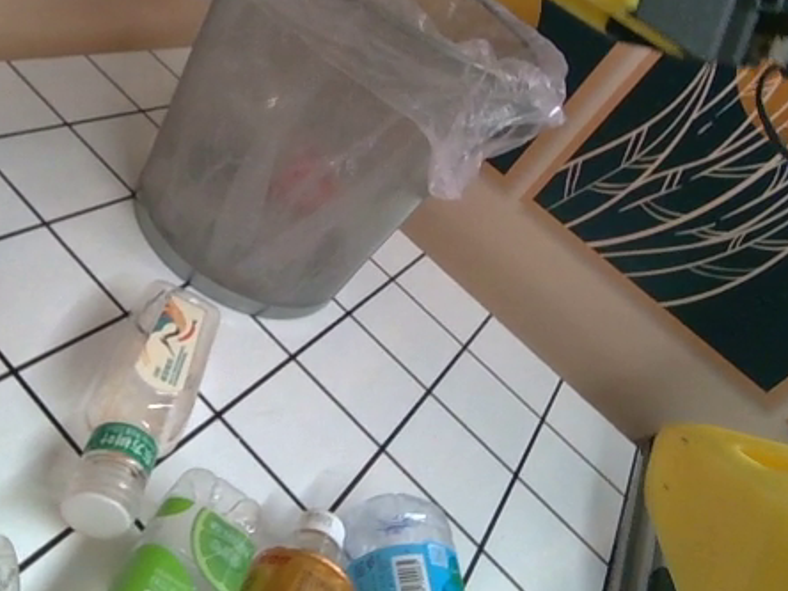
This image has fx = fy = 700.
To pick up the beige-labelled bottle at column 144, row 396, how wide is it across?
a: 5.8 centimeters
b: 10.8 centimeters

a

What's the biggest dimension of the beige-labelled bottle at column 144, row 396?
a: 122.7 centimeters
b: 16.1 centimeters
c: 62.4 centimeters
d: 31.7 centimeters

b

